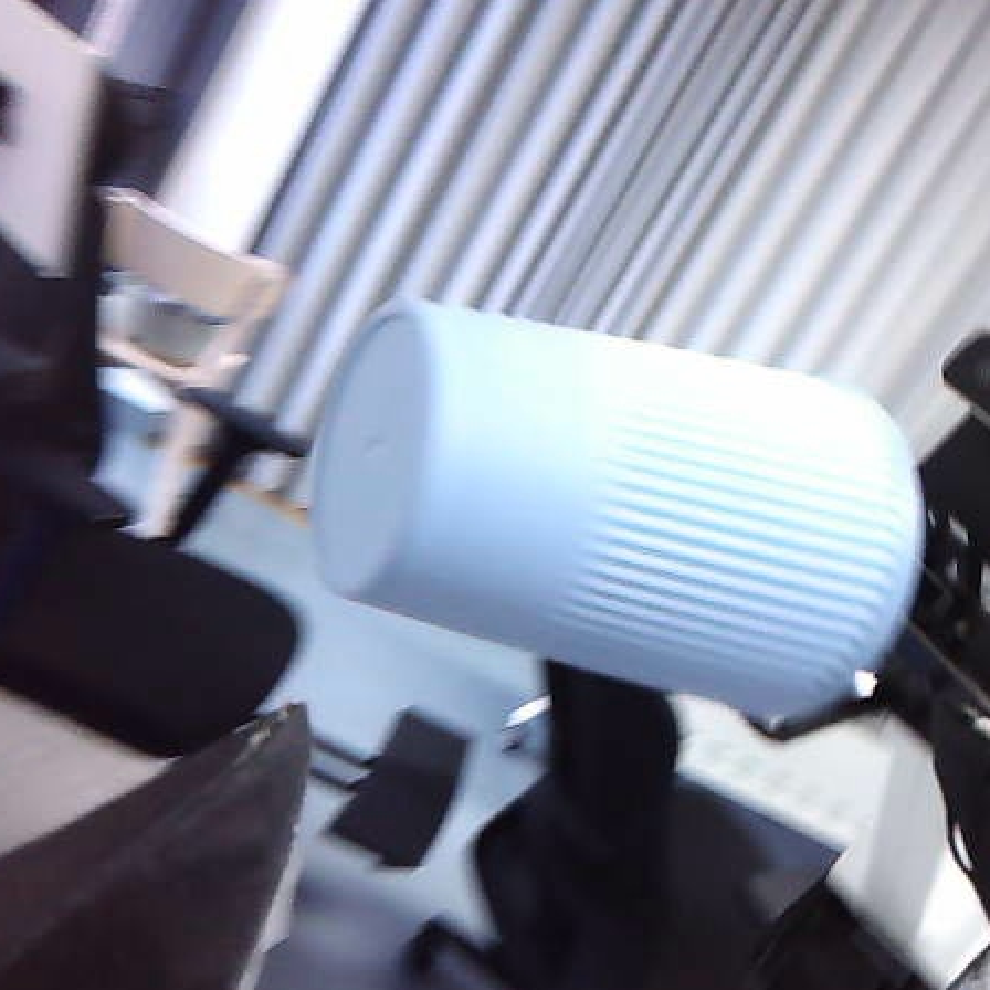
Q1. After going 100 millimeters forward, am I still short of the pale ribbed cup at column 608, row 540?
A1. no

